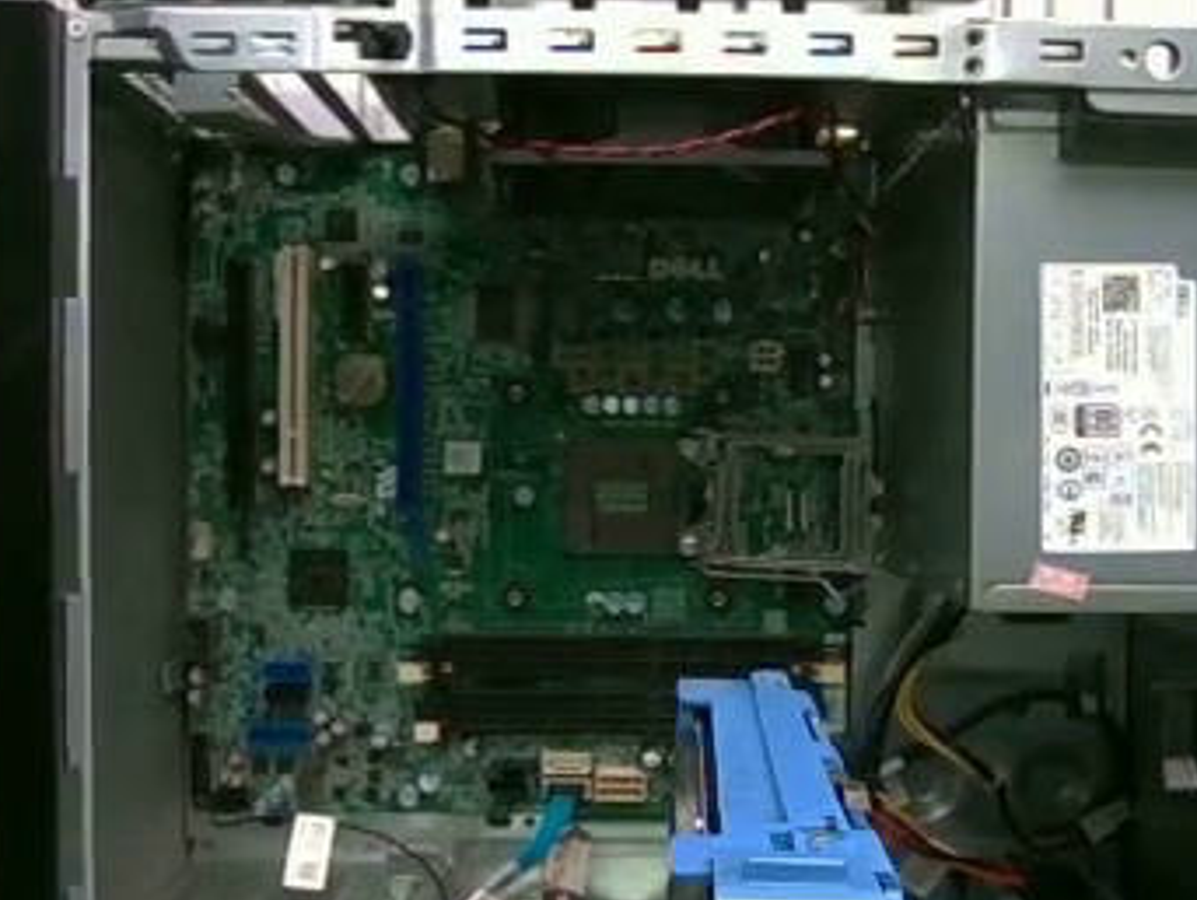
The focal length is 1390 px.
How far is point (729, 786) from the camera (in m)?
0.202
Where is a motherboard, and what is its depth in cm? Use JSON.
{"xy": [530, 464], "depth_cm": 50.8}
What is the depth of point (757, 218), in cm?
50.5
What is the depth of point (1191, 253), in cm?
37.2
